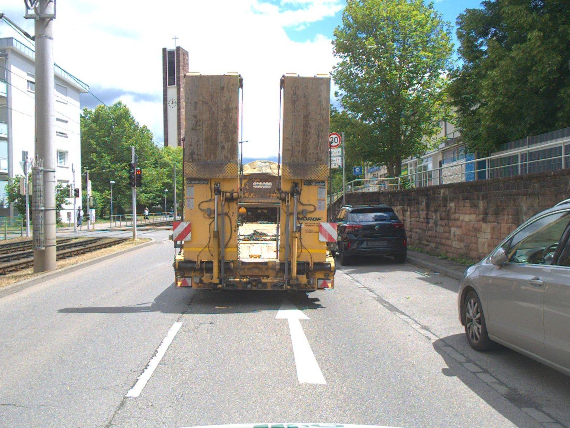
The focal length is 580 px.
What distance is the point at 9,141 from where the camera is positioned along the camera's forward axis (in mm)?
44514

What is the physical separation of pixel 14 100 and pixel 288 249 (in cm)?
4274

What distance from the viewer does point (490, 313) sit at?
6.06 metres

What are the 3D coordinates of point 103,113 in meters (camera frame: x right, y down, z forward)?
(-20.45, -10.81, 64.15)

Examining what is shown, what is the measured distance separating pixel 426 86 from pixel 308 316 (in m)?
22.0

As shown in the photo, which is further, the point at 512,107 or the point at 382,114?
the point at 382,114

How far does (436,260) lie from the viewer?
1460 centimetres

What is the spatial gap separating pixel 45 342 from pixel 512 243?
5.15 m

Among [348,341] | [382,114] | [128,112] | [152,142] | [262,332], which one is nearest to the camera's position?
[348,341]

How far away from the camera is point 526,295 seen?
5242mm

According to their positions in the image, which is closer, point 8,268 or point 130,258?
point 8,268

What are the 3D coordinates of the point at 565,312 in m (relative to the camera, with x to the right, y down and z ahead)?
(2.21, 0.74, 4.60)

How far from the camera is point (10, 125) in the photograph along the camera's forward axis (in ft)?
146

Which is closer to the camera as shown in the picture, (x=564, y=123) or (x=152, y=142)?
(x=564, y=123)

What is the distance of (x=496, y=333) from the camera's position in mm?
5969

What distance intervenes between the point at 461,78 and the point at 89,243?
58.6 ft

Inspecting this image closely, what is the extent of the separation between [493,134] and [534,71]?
215cm

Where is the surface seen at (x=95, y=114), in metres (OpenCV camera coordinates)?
(-21.34, -10.64, 64.21)

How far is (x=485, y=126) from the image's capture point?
59.9ft

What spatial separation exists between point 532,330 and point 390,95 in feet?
68.6

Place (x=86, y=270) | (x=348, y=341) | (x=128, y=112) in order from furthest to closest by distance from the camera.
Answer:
(x=128, y=112), (x=86, y=270), (x=348, y=341)

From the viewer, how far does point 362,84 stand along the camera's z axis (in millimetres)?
26755

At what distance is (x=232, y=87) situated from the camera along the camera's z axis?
28.9 feet
